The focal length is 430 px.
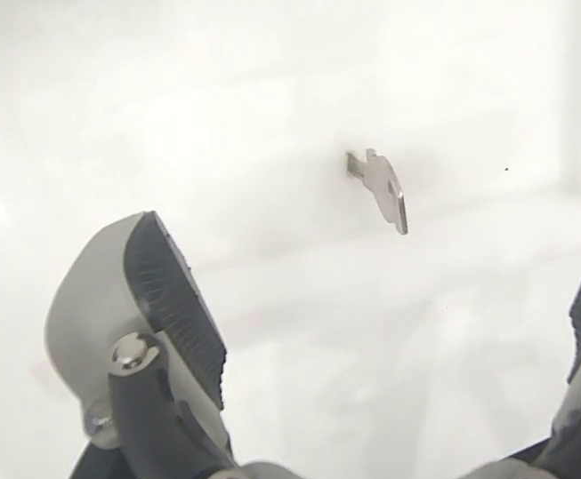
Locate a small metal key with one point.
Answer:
(382, 183)

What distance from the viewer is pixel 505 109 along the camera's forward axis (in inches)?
6.44

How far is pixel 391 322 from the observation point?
0.751 feet

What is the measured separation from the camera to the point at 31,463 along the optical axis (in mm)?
248

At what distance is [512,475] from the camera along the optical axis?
2.28 inches

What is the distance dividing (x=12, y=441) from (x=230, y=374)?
0.366 ft

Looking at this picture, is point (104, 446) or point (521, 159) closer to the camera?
point (104, 446)

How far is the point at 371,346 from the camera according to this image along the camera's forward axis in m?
0.23

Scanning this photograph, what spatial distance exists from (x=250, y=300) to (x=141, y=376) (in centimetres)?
11.2

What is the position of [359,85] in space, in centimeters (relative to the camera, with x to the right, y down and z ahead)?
(2.5, -5.9, 15.8)

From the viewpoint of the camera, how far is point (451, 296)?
0.22 metres

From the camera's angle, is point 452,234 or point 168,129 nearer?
point 168,129

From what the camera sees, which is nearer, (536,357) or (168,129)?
(168,129)

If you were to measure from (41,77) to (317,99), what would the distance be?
3.63 inches

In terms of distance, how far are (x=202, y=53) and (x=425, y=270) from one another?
0.14 metres

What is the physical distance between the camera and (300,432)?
0.848ft

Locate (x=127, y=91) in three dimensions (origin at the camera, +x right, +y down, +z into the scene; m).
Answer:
(-0.056, -0.051, 0.156)

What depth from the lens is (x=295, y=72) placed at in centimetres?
15.5
